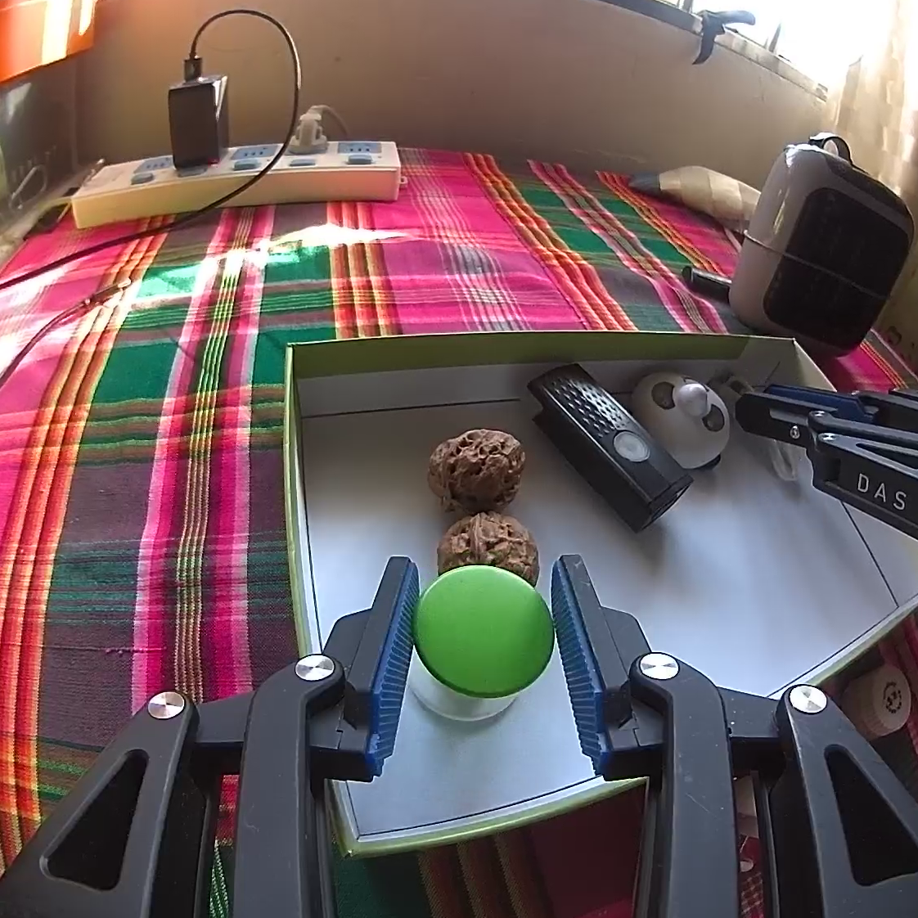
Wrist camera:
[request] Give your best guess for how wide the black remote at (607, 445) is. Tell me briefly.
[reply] The black remote at (607, 445): about 28 mm.
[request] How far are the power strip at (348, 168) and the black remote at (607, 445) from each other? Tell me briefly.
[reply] Straight line: 267 mm.
